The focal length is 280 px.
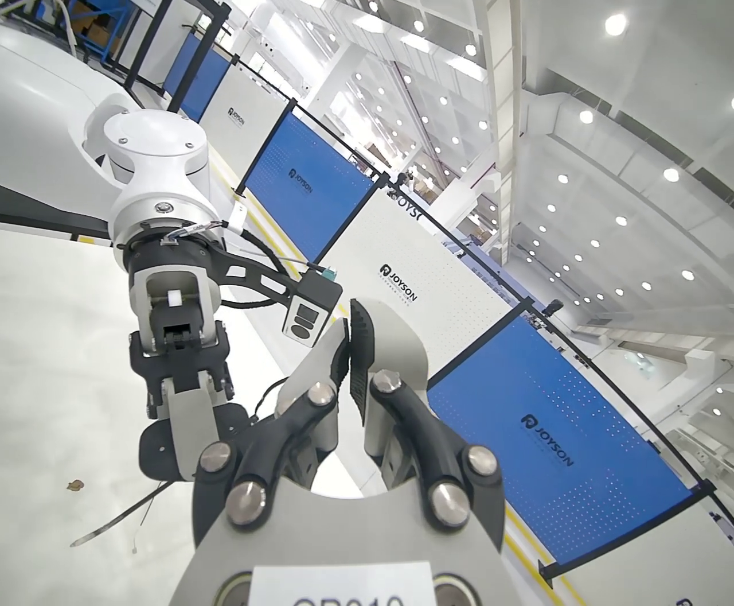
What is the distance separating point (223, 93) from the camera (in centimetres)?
162.1

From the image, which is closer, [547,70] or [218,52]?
[218,52]

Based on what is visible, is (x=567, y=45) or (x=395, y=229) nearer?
(x=395, y=229)

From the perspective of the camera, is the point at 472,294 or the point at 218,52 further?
the point at 218,52

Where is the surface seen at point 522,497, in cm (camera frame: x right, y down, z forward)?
(87.0, 114.4, 141.6)

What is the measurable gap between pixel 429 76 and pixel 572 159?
1.807 meters

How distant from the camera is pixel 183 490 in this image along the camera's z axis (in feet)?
1.043

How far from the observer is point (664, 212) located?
2.579 m

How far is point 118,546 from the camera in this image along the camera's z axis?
0.239 m

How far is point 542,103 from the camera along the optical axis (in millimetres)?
2690

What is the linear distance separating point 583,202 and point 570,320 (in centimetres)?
231.2

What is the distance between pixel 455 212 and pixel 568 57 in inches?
66.23

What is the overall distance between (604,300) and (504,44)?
4.357 meters

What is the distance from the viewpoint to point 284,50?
2.640 meters

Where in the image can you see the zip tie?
(119, 513)

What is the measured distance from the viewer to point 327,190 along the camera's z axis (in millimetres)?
1512

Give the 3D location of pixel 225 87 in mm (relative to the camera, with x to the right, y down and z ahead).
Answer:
(-809, -1176, 1612)

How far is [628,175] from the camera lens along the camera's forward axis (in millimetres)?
2586
